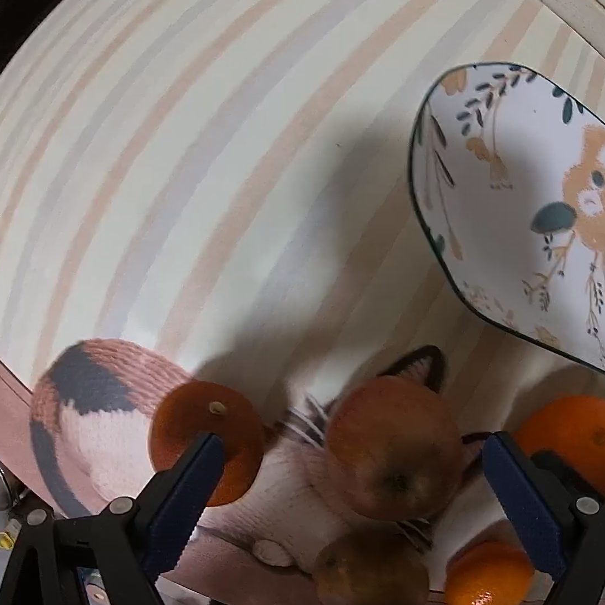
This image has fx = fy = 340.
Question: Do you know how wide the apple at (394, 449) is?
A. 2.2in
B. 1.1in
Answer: A

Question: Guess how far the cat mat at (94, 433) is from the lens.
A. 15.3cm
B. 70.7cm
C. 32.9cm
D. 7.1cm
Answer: A

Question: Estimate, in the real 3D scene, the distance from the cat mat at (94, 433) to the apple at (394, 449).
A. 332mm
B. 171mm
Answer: B

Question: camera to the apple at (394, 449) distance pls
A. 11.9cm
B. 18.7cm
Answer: A

